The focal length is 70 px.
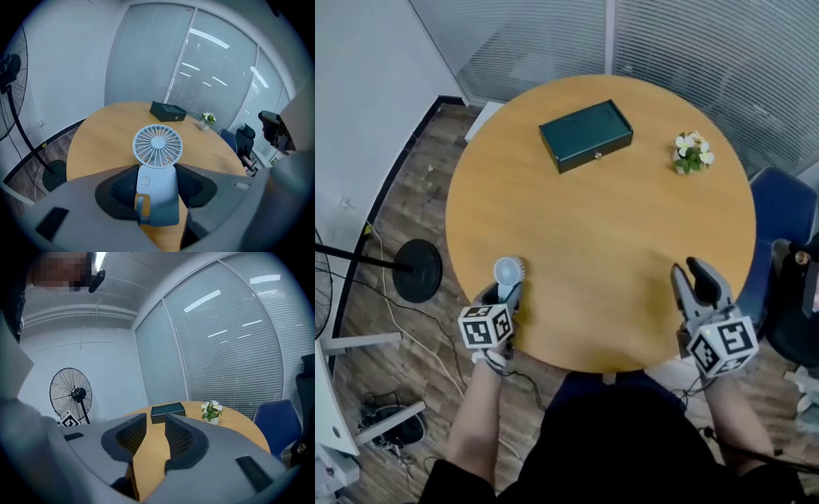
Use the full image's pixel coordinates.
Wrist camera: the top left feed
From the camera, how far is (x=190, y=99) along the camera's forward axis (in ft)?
3.032

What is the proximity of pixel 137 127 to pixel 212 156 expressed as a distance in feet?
1.268

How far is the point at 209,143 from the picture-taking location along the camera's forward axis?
0.407m

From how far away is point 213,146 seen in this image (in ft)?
1.263

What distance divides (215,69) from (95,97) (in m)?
1.979

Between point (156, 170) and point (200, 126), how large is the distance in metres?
0.600

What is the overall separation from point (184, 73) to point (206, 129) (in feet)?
2.446

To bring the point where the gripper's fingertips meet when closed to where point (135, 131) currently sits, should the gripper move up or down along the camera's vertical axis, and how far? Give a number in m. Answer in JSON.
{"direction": "up", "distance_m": 0.029}

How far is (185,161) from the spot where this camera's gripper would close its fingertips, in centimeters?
16.8

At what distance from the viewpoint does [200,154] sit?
286 millimetres

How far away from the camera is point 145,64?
2.766ft

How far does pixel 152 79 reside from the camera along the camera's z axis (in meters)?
0.921

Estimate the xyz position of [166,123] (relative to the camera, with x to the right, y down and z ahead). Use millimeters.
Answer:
(60, -17, 447)

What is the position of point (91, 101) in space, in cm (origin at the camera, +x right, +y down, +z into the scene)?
(-120.7, -47.0, 110.2)

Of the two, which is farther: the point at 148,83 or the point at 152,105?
the point at 148,83

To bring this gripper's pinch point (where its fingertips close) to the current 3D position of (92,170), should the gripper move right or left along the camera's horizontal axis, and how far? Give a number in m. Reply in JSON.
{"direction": "left", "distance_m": 0.157}

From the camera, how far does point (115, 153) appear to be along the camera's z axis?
0.187m

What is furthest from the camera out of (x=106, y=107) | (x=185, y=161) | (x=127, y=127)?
(x=106, y=107)

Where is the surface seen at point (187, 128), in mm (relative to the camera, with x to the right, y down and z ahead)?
(209, 17, 479)

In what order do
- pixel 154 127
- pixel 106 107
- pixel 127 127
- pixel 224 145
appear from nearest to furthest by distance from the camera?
pixel 154 127, pixel 127 127, pixel 106 107, pixel 224 145

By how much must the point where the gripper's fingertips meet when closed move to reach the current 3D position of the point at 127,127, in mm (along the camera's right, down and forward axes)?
(-128, -49, 193)

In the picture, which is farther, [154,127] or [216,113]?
[216,113]

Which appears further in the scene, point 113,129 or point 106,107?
point 106,107

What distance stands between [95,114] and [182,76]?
100.4cm

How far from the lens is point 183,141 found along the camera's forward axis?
1.099 feet

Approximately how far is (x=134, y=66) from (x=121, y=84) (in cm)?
33.8

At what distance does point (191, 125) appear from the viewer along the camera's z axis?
0.556 metres
